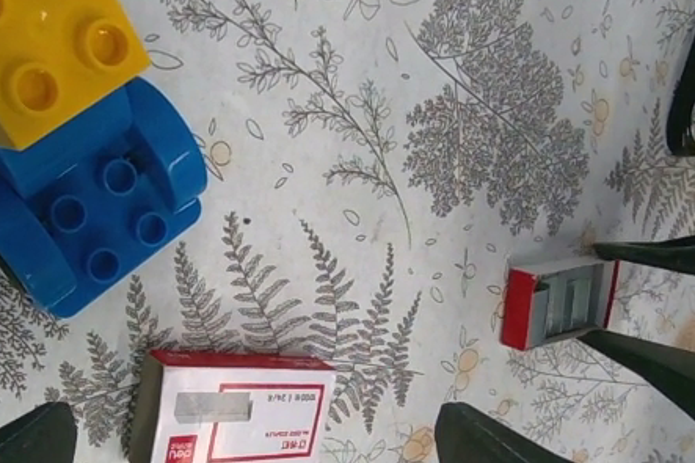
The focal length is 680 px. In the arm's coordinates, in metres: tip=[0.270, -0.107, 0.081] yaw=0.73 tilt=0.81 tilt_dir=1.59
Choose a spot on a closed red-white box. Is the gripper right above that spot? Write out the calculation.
Closed red-white box: pixel (236, 415)
Spot straight below the gripper: (128, 328)
Error right in the image ≈ 0.028 m
Error up in the image ≈ -0.030 m
Image right, in the arm's axes = (cos(yaw), sin(yaw)) = (cos(0.73), sin(0.73)) = (0.745, 0.667)
Image up, in the arm's axes = (-sin(yaw), cos(yaw)) = (-0.667, 0.745)
Move = error right × image right + error up × image up = 0.028 × (0.745, 0.667) + (-0.030) × (-0.667, 0.745) = (0.041, -0.004) m
Goal = tip + move = (0.270, -0.107) + (0.041, -0.004) = (0.311, -0.111) m
Length of the move = √(0.041² + (-0.004)²) = 0.041 m
Lined up (within 0.02 m)? 0.041 ≥ 0.02, so no
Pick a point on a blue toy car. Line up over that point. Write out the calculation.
Blue toy car: pixel (27, 242)
Spot straight below the gripper: (128, 328)
Error right in the image ≈ -0.036 m
Error up in the image ≈ 0.035 m
Image right, in the arm's axes = (cos(yaw), sin(yaw)) = (cos(0.73), sin(0.73)) = (0.745, 0.667)
Image up, in the arm's axes = (-sin(yaw), cos(yaw)) = (-0.667, 0.745)
Move = error right × image right + error up × image up = -0.036 × (0.745, 0.667) + 0.035 × (-0.667, 0.745) = (-0.050, 0.002) m
Goal = tip + move = (0.270, -0.107) + (-0.050, 0.002) = (0.220, -0.105) m
Length of the move = √((-0.050)² + 0.002²) = 0.050 m
Lined up already (within 0.02 m)? 0.050 ≥ 0.02, so no
